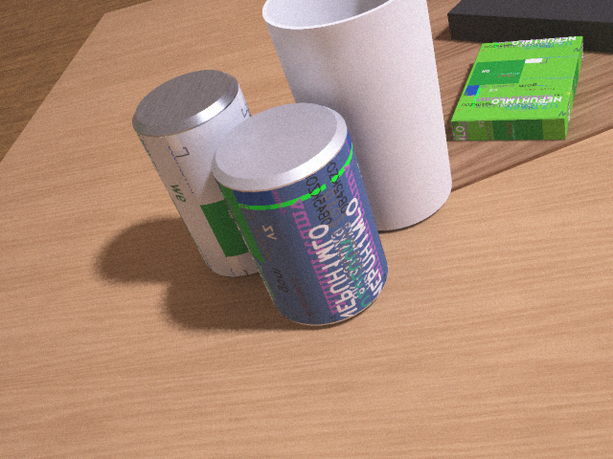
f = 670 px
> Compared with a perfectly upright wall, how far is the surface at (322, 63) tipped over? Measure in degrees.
1
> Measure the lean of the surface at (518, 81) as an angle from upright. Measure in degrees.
90
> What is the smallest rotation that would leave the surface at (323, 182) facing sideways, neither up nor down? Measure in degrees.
0
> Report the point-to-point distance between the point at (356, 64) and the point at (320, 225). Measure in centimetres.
9
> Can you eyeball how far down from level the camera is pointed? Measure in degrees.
38
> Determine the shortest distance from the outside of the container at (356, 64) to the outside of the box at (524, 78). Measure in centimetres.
2
